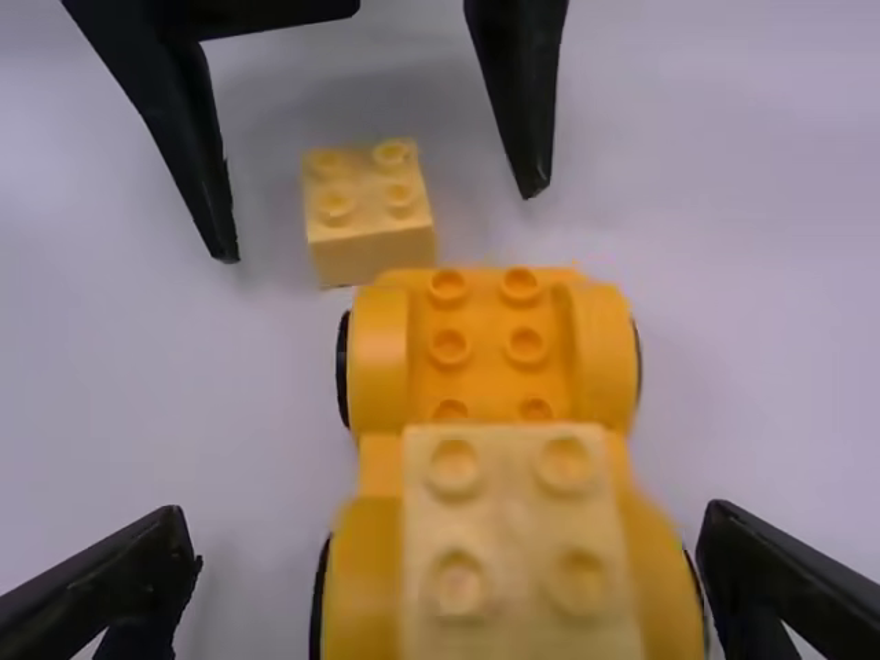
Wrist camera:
Along the gripper's pointing direction, the block at <365, 195> lies ahead of the fingertips by 0.070 metres.
For the fingers to line up with the block at <365, 195>, the hand should shift 0.021 metres to the left.
In the gripper's frame, the block at <365, 195>'s up/down displacement from the approach line is 0.045 metres up.
